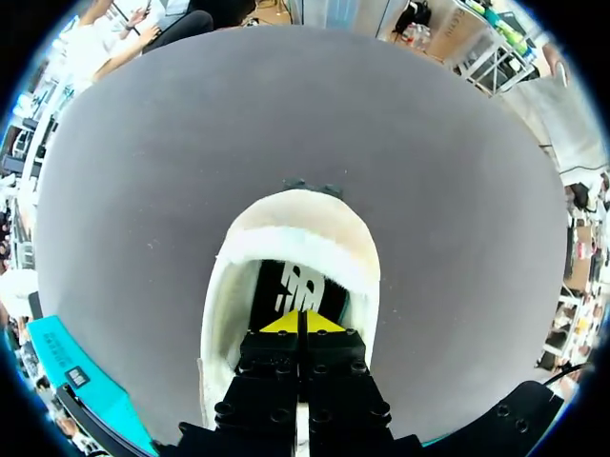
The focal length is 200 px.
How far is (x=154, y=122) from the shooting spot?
174 millimetres

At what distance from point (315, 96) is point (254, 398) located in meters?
0.23

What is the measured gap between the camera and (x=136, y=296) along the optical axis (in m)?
0.17

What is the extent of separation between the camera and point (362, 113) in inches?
6.75

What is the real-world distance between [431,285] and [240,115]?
25.5 cm

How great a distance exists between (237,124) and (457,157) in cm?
24.3

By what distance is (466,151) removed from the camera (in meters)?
0.17

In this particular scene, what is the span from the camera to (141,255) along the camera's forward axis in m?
0.17

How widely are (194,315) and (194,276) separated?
1.61 inches

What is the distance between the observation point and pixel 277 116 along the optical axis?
6.77 inches

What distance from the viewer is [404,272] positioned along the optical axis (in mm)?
167

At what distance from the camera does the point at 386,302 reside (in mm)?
166

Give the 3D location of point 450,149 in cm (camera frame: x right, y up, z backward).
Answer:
(16.8, 9.6, -17.0)

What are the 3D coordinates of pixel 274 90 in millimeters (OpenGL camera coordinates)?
(-30, 150, -173)

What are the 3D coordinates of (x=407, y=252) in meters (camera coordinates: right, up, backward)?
(0.096, -0.018, -0.167)

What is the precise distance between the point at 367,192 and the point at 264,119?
121mm

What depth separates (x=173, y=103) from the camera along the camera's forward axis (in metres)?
0.17

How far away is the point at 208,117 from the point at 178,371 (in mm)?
295
